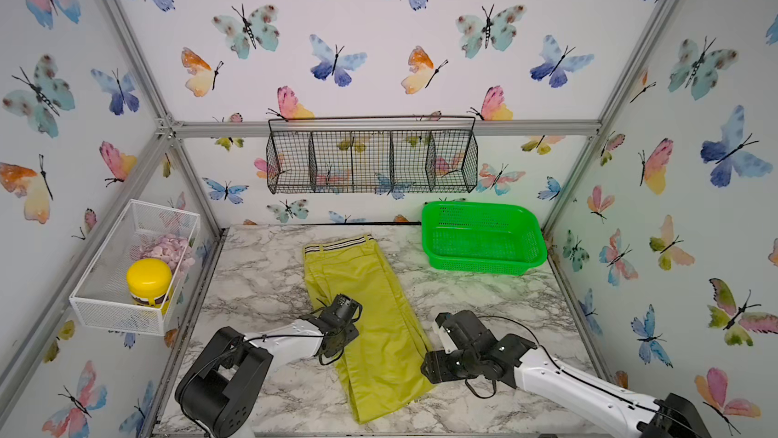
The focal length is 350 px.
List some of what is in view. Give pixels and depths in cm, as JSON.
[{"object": "pink item in basket", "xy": [174, 250], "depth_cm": 70.1}, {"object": "yellow lidded jar", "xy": [148, 280], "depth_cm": 64.3}]
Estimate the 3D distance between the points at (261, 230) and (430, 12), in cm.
82.7
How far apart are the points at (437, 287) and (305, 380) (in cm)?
48.3
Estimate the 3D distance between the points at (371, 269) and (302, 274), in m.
0.222
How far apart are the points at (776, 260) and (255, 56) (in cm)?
108.3
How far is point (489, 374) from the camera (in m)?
0.604
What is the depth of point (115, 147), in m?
0.793
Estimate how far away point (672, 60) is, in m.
0.742
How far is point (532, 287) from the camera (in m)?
1.081
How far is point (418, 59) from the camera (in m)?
0.849
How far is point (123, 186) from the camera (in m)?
0.782
